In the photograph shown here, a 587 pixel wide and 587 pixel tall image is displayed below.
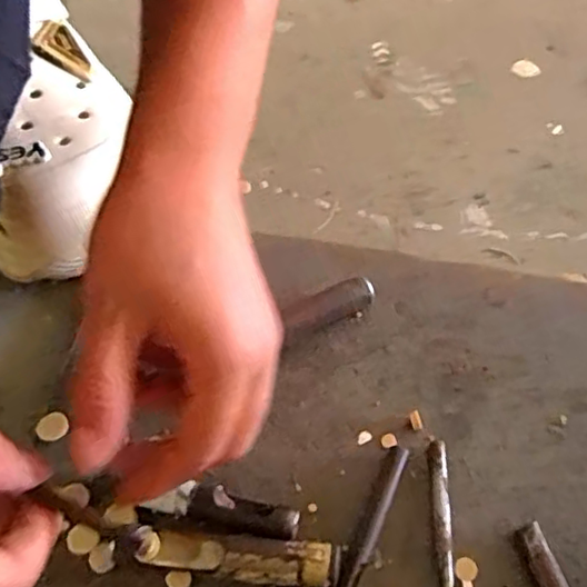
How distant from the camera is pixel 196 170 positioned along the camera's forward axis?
249mm

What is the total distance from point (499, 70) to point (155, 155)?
13.51 inches

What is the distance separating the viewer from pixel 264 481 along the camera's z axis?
12.71 inches

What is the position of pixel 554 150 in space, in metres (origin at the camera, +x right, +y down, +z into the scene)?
(0.177, -0.097, 0.450)

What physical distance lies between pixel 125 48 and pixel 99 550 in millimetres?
389

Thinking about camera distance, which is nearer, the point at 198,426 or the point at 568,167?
the point at 198,426

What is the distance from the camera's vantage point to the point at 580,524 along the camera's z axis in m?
0.305

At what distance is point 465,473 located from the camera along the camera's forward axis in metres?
0.320

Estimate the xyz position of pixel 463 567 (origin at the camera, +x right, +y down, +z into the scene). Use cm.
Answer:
(7.5, 12.1, 29.6)

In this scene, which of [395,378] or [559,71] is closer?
[395,378]

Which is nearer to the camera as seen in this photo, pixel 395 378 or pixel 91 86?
pixel 395 378

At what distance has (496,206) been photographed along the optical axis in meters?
0.423

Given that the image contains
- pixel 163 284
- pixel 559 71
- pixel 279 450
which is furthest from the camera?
pixel 559 71

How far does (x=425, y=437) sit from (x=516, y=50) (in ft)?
1.086

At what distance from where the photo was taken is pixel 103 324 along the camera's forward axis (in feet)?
0.802

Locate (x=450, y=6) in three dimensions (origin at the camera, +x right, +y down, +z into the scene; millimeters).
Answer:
(126, -230, 540)

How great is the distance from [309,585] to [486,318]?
0.543ft

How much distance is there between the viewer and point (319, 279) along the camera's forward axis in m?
0.378

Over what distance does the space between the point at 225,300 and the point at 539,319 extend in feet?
0.645

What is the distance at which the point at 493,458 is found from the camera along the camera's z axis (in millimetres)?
323

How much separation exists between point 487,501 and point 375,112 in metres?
0.274

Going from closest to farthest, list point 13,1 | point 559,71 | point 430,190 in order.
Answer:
point 13,1 < point 430,190 < point 559,71

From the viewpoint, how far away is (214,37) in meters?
0.249
